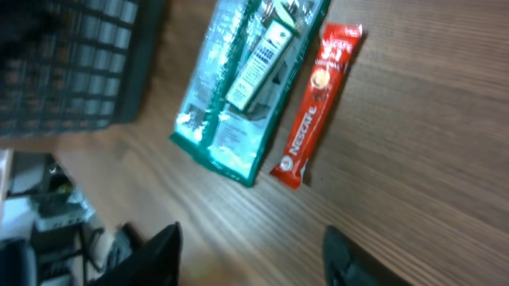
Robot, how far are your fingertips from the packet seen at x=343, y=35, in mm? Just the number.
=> 197
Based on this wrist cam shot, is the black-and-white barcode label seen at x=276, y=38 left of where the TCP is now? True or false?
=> false
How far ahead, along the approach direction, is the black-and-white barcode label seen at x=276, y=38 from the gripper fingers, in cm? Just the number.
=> 17.1
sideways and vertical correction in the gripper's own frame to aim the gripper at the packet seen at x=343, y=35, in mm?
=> right 78 / up 64
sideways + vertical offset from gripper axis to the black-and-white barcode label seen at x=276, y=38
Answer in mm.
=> right 20 / up 61
